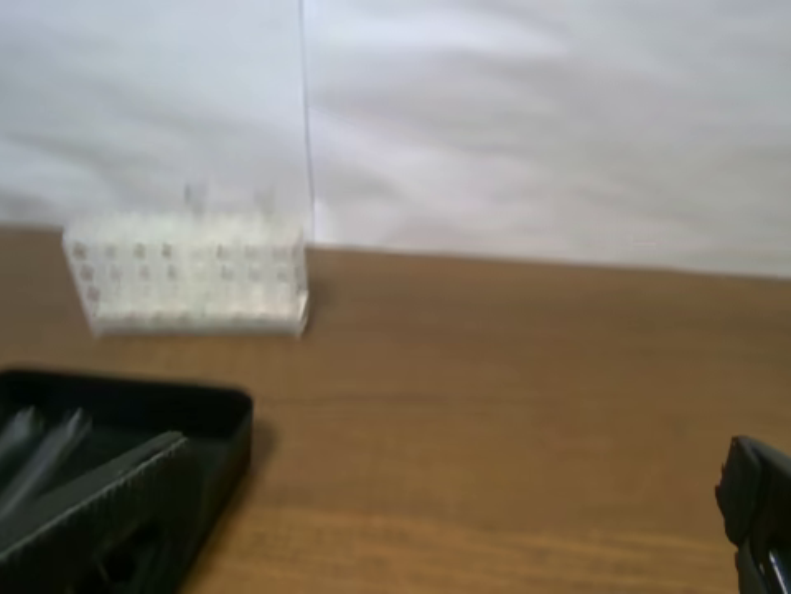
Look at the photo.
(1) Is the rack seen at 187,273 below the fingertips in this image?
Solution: no
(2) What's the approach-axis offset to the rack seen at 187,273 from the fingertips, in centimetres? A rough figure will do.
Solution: approx. 30 centimetres
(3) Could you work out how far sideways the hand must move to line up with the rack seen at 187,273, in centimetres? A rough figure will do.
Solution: left by 25 centimetres
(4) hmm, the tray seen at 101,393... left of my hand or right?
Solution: left
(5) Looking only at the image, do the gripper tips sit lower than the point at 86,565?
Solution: no
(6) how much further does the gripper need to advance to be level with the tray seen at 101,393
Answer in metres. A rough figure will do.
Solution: approx. 0.17 metres
